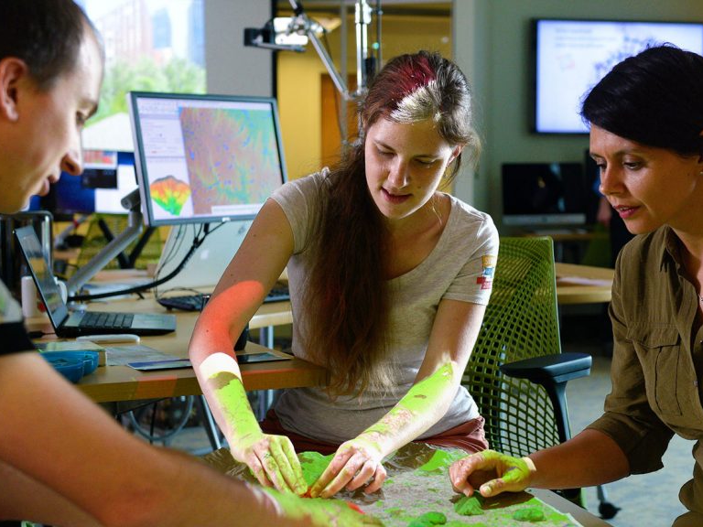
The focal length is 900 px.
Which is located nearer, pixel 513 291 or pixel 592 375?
pixel 513 291

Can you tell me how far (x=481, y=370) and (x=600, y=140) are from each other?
0.95 metres

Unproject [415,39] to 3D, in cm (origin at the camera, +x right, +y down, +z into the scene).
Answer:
(62, -219, 875)

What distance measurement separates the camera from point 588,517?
1.13 m

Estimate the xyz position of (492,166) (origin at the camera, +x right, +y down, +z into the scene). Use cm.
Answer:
(102, -71, 650)

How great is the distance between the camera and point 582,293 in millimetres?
2625

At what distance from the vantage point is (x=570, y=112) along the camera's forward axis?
646cm

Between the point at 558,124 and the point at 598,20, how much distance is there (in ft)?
2.70

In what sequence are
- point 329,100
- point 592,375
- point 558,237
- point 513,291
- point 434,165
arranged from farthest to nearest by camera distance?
point 329,100 → point 558,237 → point 592,375 → point 513,291 → point 434,165

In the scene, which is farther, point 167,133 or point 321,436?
point 167,133

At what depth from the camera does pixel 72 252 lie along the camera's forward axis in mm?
4404

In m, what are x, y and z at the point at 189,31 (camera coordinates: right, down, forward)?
(-1.21, -1.73, 6.76)

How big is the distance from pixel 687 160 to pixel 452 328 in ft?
2.00

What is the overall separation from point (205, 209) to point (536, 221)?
165 inches

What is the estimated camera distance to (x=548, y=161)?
658 cm

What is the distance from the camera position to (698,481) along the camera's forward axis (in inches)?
53.6

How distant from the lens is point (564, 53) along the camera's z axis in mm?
6486

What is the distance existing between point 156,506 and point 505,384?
1583 millimetres

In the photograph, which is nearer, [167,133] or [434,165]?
[434,165]

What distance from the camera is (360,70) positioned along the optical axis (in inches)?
120

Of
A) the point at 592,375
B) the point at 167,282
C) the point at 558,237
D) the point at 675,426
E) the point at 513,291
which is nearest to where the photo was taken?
the point at 675,426

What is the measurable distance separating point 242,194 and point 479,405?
0.98m

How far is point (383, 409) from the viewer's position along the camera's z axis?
171 cm
